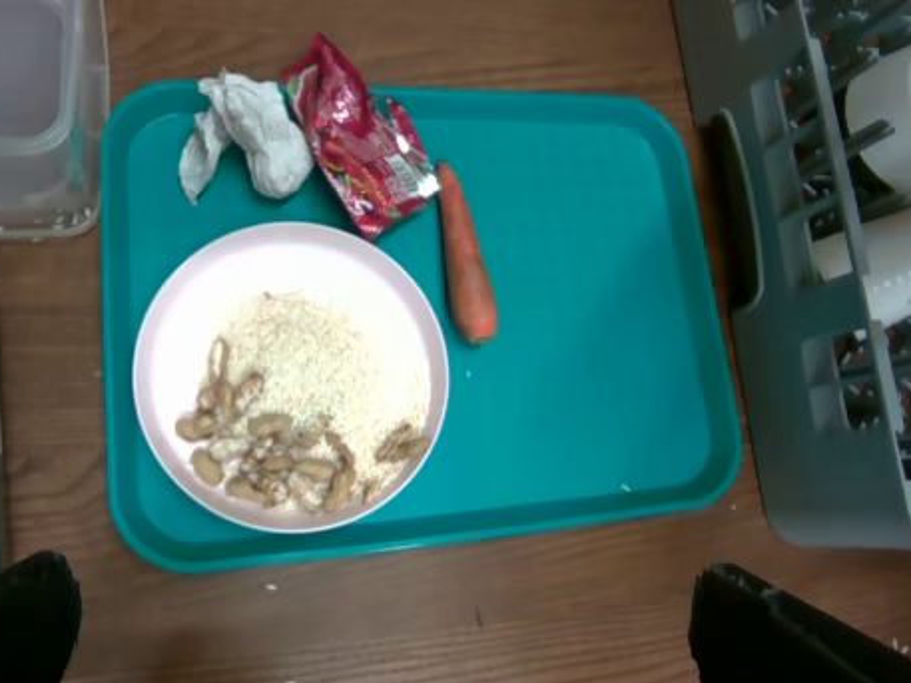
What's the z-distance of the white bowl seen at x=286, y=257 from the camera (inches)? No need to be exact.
16 in
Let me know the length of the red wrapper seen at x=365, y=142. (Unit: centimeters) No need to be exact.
12 cm
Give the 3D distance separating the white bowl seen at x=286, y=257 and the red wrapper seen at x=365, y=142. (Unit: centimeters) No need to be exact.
10 cm
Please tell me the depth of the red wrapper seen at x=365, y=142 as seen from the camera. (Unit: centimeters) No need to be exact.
43 cm
